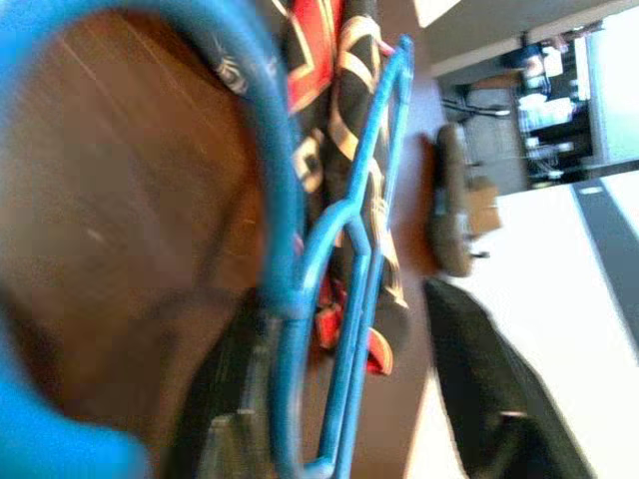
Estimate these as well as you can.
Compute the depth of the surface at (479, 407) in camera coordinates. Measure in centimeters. 7.2 centimeters
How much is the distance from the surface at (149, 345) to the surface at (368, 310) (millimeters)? 86 millimeters
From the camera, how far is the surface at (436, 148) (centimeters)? 52.5 centimeters
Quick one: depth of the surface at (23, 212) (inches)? 3.6 inches
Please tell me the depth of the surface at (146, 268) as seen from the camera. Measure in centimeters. 11.5 centimeters
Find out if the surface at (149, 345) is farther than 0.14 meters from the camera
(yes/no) no
